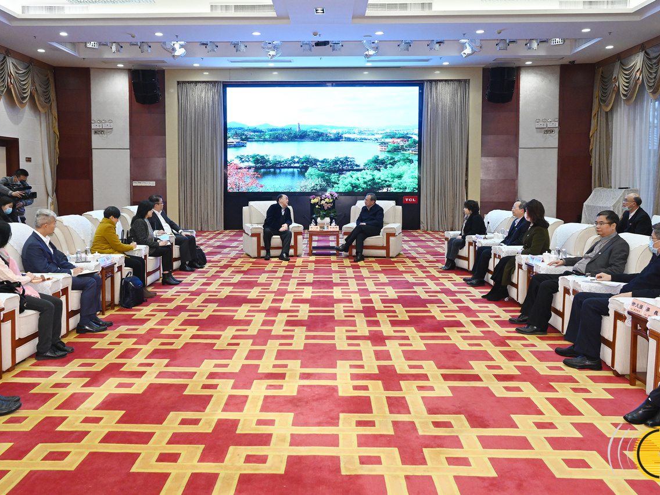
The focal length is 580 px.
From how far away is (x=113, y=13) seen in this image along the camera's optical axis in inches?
372

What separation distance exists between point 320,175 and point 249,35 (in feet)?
16.1

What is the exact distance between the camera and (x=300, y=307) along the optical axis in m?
6.64

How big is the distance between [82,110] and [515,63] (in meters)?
10.2

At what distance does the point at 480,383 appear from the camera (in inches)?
165

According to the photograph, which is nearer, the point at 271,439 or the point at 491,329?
the point at 271,439

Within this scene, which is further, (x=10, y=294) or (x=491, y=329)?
(x=491, y=329)

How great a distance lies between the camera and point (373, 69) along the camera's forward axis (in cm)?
1425

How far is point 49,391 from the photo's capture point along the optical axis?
13.0ft

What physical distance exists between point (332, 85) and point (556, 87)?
5317mm

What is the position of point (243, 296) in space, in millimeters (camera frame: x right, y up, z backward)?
(-1081, -611, -7182)

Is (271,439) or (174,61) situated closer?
(271,439)

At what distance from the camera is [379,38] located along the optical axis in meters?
10.8

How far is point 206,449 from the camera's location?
3.14 metres

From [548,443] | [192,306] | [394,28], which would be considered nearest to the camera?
[548,443]

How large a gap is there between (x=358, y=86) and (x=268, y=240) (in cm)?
610

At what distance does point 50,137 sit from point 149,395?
1142cm

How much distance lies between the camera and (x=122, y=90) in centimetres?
1382

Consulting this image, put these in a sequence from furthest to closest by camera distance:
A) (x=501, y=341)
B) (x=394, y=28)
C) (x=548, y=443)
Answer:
(x=394, y=28) > (x=501, y=341) > (x=548, y=443)

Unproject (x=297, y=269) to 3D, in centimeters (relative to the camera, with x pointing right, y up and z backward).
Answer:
(-52, -36, -923)

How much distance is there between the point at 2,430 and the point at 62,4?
824 cm

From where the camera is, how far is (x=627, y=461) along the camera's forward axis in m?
3.03

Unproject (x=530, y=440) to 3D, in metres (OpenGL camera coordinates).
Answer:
(1.13, -1.09, -3.27)
